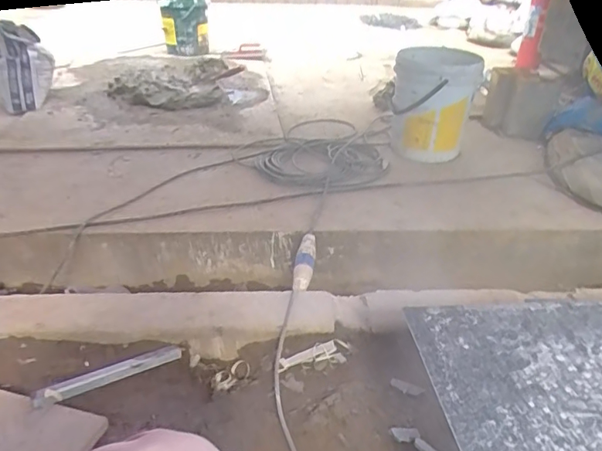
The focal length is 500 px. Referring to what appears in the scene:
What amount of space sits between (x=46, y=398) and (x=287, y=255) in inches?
29.12

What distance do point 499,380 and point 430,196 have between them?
3.208 feet

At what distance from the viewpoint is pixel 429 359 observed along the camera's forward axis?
716mm

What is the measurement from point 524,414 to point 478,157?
137.8 centimetres

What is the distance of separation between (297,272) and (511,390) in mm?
664

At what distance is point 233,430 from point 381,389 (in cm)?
28.2

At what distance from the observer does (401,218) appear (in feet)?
4.906

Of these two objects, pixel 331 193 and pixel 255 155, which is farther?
pixel 255 155

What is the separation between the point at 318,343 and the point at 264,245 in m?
0.453

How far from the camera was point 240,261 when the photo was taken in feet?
4.740

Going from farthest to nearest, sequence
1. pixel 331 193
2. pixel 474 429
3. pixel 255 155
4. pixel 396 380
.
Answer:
1. pixel 255 155
2. pixel 331 193
3. pixel 396 380
4. pixel 474 429

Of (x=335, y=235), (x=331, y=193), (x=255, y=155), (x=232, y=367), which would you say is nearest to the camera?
(x=232, y=367)

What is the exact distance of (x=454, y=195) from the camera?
5.290 ft

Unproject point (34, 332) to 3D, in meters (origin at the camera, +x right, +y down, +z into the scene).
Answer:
(-0.554, 0.222, 1.030)

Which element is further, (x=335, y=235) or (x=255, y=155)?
(x=255, y=155)

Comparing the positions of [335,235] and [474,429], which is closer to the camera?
[474,429]

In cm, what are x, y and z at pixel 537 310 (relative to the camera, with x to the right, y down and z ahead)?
(39.2, 14.0, 82.2)

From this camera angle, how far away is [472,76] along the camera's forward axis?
1.709 metres

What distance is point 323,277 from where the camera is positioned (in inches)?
59.25

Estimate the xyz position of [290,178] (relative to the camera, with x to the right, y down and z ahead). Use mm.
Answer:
(-36, -158, 1649)

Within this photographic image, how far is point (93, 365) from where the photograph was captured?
999 millimetres

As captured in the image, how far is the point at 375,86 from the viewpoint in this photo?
2804 millimetres

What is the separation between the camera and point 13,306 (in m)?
1.084
